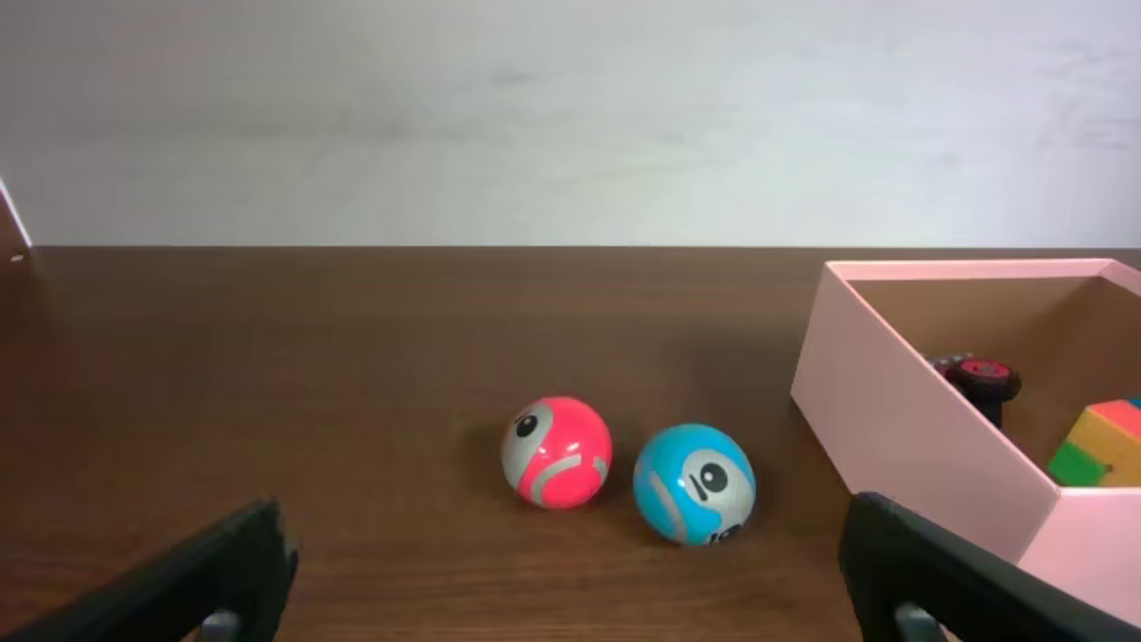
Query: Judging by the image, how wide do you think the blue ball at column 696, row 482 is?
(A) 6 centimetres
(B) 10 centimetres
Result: A
